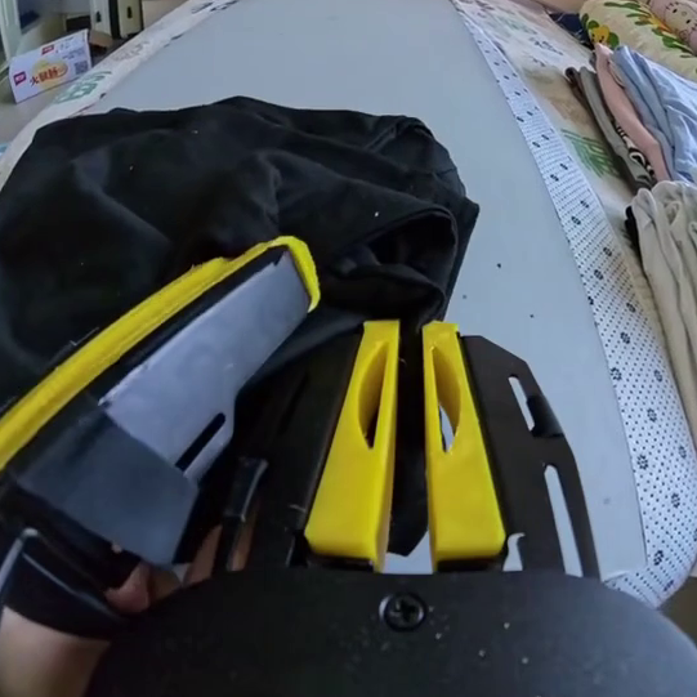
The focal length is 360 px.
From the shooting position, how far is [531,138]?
48.3 centimetres

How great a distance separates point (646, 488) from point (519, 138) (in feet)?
1.711

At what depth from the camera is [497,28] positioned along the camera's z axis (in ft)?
3.081

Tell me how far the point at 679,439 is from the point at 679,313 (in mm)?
178

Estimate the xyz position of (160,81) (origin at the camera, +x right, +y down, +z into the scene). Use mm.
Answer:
(-286, -367, 403)

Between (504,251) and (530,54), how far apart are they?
1.022 meters

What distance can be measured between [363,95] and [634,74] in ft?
2.189

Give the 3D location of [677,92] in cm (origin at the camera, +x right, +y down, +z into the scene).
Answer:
(67.9, -55.9, 43.8)

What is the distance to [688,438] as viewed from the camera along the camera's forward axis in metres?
0.273

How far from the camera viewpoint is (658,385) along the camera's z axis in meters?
0.298

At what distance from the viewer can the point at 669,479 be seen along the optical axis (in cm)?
24.5

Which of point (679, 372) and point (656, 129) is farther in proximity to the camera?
point (656, 129)

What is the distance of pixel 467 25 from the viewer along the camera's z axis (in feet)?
2.671

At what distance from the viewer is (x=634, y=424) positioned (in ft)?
0.885

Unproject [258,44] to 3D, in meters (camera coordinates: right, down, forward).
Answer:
(-0.179, -0.512, 0.489)

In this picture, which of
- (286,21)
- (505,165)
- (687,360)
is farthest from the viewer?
(286,21)

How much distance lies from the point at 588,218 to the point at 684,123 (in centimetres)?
39.5

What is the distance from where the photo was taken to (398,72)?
0.503 m

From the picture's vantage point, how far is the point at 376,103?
0.435 meters

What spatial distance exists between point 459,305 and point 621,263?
0.292 meters

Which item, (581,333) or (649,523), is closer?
(649,523)

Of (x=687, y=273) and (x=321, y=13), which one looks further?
(x=321, y=13)

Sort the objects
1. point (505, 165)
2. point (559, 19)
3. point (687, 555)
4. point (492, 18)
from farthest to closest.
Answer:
1. point (559, 19)
2. point (492, 18)
3. point (505, 165)
4. point (687, 555)
